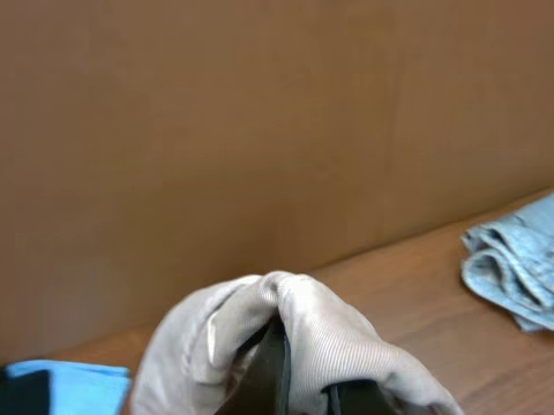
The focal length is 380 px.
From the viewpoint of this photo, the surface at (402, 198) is 22.7 inches away.
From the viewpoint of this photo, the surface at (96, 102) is 12.9 inches away.
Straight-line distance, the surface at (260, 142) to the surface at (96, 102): 6.2 inches.
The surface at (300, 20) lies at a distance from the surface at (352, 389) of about 12.8 inches.
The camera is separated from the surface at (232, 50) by 12.9 inches.
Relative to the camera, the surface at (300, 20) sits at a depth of 12.7 inches.
